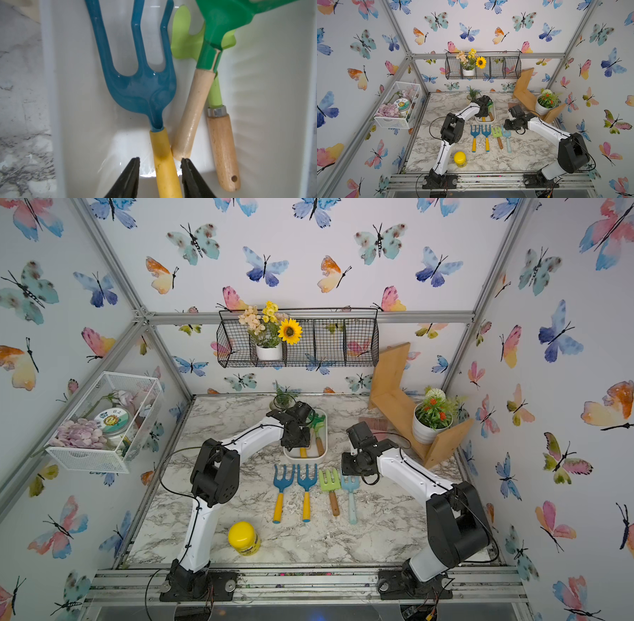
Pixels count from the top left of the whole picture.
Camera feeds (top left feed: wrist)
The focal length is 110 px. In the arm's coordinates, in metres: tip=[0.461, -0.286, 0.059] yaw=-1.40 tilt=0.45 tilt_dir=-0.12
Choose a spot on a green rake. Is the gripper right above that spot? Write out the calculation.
Green rake: at (193, 111)
Where the gripper would land: (158, 158)
Offset right in the picture ≈ 0.030 m
Offset up in the picture ≈ 0.040 m
Picture right, in the arm's axes = (cos(yaw), sin(yaw)) = (cos(-1.40), sin(-1.40)) = (0.170, -0.985)
Picture up, in the arm's axes = (-sin(yaw), cos(yaw)) = (0.985, 0.170)
Move = offset right × picture right + offset up × picture up = 0.030 × (0.170, -0.985) + 0.040 × (0.985, 0.170) = (0.044, -0.023) m
New position = tip + move = (0.461, -0.286) + (0.044, -0.023) = (0.505, -0.309) m
Distance to move = √(0.044² + (-0.023)²) = 0.050 m
Lined up (within 0.02 m)? 0.050 ≥ 0.02, so no
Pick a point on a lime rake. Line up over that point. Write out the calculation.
Lime rake: at (221, 145)
Where the gripper would land: (158, 158)
Offset right in the picture ≈ 0.065 m
Offset up in the picture ≈ 0.006 m
Picture right, in the arm's axes = (cos(yaw), sin(yaw)) = (cos(-1.40), sin(-1.40)) = (0.170, -0.985)
Picture up, in the arm's axes = (-sin(yaw), cos(yaw)) = (0.985, 0.170)
Move = offset right × picture right + offset up × picture up = 0.065 × (0.170, -0.985) + 0.006 × (0.985, 0.170) = (0.017, -0.063) m
New position = tip + move = (0.461, -0.286) + (0.017, -0.063) = (0.478, -0.349) m
Distance to move = √(0.017² + (-0.063)²) = 0.065 m
Lined up before moving (within 0.02 m)? 0.065 ≥ 0.02, so no
